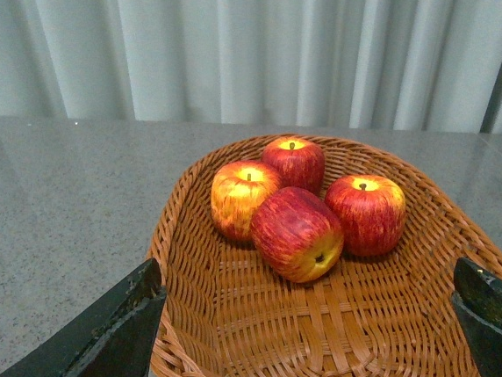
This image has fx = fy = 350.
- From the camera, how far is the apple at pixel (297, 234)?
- roughly 10.0 in
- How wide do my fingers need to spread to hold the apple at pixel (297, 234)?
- roughly 2.9 in
